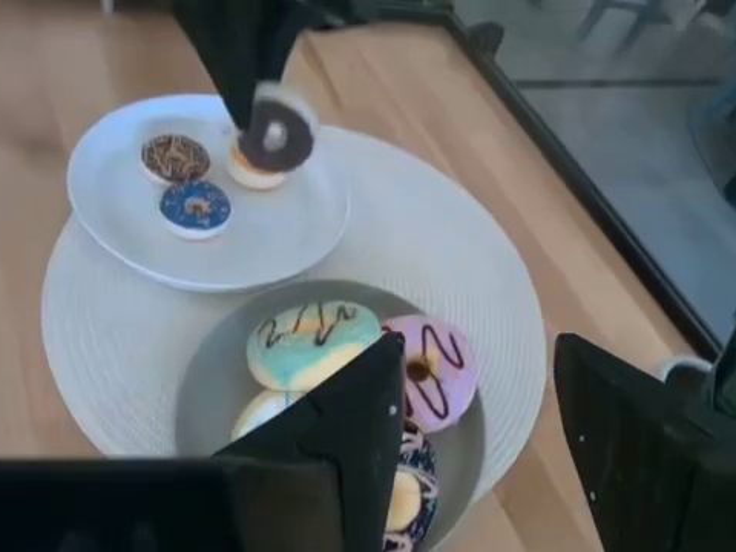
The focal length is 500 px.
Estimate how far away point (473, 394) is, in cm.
35.0
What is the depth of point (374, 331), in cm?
30.3
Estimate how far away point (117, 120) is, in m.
0.38
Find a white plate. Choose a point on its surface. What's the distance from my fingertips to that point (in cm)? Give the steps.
Where the fingertips would meet: pixel (491, 360), depth ≈ 10.9 cm
White plate: pixel (138, 236), depth ≈ 34.2 cm
Ahead = object depth − fingertip depth = 34.2 − 10.9 = 23.3 cm
Right of the fingertips ≈ -22.1 cm
Down from the fingertips ≈ -4.5 cm
Distance = √(ahead² + right² + down²) = √(23.3² + (-22.1)² + (-4.5)²) = 32.4 cm
